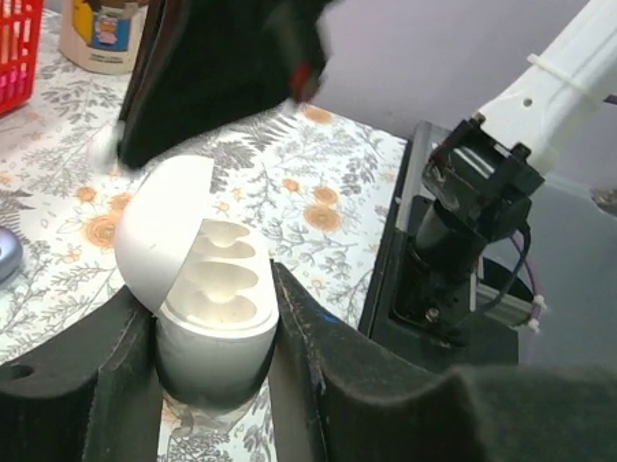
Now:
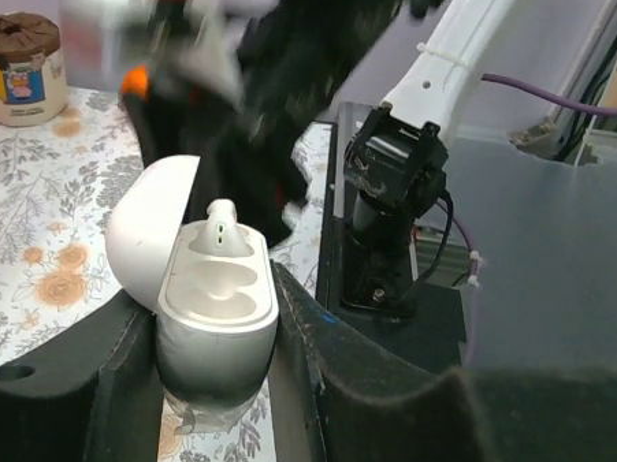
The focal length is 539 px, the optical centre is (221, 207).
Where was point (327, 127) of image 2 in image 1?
[402, 142]
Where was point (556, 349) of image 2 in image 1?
hidden
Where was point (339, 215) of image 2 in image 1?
[402, 228]
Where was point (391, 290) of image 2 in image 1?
[446, 314]
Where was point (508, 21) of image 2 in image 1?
out of view
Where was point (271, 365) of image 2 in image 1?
on the gripper
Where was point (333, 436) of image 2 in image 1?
on the gripper
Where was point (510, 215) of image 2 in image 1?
[582, 270]
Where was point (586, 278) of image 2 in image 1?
out of view
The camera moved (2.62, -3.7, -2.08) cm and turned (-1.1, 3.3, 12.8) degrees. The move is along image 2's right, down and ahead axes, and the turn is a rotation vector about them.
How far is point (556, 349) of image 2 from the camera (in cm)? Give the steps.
In image 1: hidden, so can't triangulate
Depth by eye ≈ 47.9 cm
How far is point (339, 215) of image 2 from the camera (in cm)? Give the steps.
In image 1: (402, 228)
Lens distortion: small
Without the rotation = (402, 228) rotated by (1.1, -3.3, -12.8) degrees = (367, 181)
Shift in y = 181 − 215 = -34 px
Pixels from centre = 181 − 207 = -26 px
Depth = (focal length × move down − pixels from centre × move ahead) ÷ shift = (539 × (-3.7) − (-26) × (-2.08)) ÷ (-34) = (-1994.3 − 54.08) ÷ (-34) = -2048.38 ÷ (-34) = 60.2 cm
